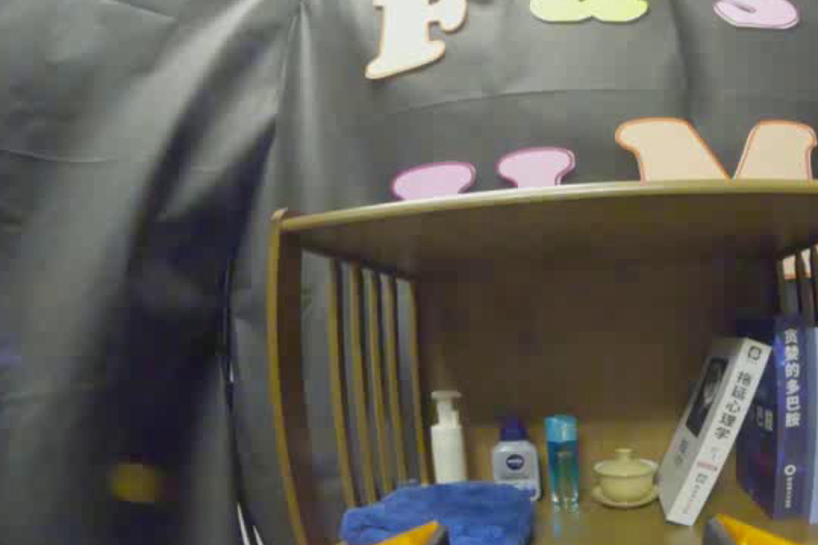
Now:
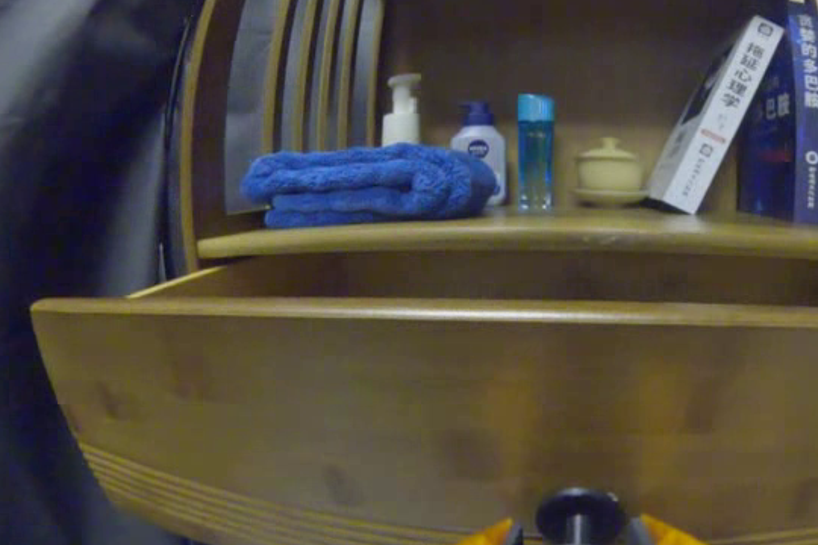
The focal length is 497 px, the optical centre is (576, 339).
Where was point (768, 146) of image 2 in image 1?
[756, 445]
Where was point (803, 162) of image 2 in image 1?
[782, 474]
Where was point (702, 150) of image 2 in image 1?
[698, 478]
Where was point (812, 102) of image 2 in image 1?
[792, 421]
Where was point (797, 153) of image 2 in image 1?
[777, 466]
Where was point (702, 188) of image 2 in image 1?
[698, 506]
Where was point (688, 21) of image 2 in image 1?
[689, 308]
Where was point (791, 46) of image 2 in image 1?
[776, 368]
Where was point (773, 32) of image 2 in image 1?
[761, 354]
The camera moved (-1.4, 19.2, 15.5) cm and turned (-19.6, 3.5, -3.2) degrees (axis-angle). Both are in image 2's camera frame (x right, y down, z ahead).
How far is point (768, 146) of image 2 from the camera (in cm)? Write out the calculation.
Match in image 1: (756, 445)
Lens distortion: too large to triangulate
Depth ≈ 45.4 cm
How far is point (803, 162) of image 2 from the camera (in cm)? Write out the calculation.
Match in image 1: (782, 474)
Lens distortion: too large to triangulate
Depth ≈ 39.6 cm
